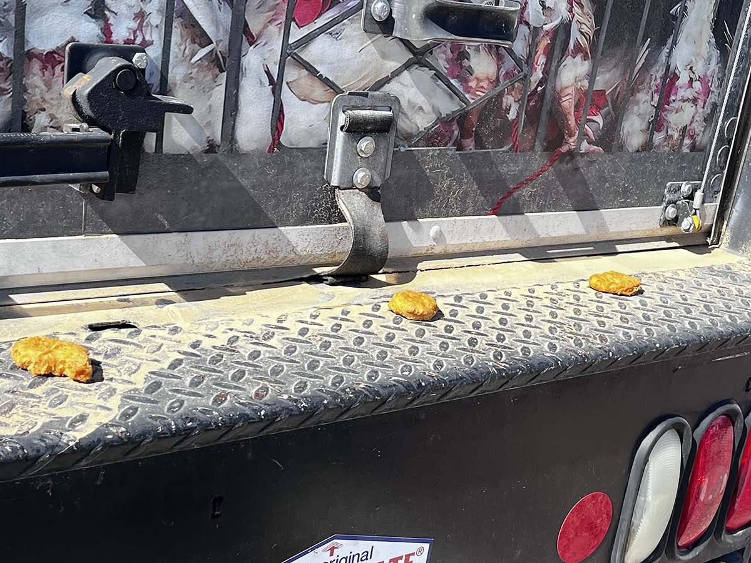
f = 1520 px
The z-distance from the camera to the metal strap at x=362, y=234 is 1.51 m.
Ranking the surface at x=377, y=380 and the red tail light lens at x=707, y=481 by depth, the farther comes out as the red tail light lens at x=707, y=481.
In the real scene, the metal latch at x=362, y=174 and the metal strap at x=362, y=234 are separated by 0.06 m, point to point.
The actual distance between the golden fried nugget at x=52, y=358 and the red tail light lens at x=707, y=481 is close to 0.77 m.
The Euclidean distance from the surface at x=691, y=473 to the surface at x=510, y=316 measures 0.31 m.
Of the golden fried nugget at x=52, y=358 and the metal latch at x=362, y=174, the one farther from the camera is the metal latch.
The distance from the camera to the surface at x=691, y=473 is 1.67 m.
Straight-line distance, the surface at x=377, y=380 to the surface at x=485, y=477: 0.20 m.
